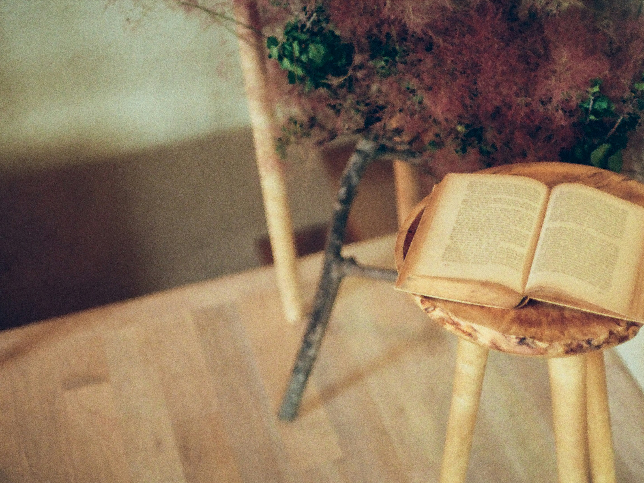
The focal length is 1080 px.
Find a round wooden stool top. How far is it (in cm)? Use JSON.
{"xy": [552, 317], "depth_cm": 110.0}
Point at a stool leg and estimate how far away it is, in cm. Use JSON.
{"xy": [600, 439], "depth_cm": 136.3}
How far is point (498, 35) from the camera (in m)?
1.264
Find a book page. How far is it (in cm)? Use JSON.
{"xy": [482, 229], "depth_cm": 114.1}
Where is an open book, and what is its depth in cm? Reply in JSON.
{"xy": [533, 246], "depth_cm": 112.9}
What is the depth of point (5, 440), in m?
1.591
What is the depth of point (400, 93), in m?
1.308
